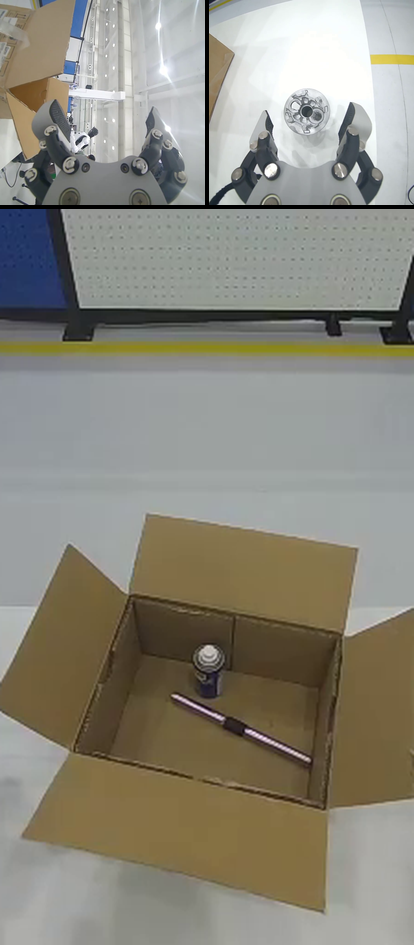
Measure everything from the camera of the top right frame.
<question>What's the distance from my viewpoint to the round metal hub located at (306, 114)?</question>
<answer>11.9 cm</answer>
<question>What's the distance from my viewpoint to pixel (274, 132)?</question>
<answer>17.5 cm</answer>
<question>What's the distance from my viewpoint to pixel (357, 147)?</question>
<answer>6.9 cm</answer>
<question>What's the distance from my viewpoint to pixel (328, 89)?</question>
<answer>17.2 cm</answer>
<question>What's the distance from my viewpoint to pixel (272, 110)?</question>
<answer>18.4 cm</answer>
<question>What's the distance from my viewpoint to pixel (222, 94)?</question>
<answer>21.5 cm</answer>
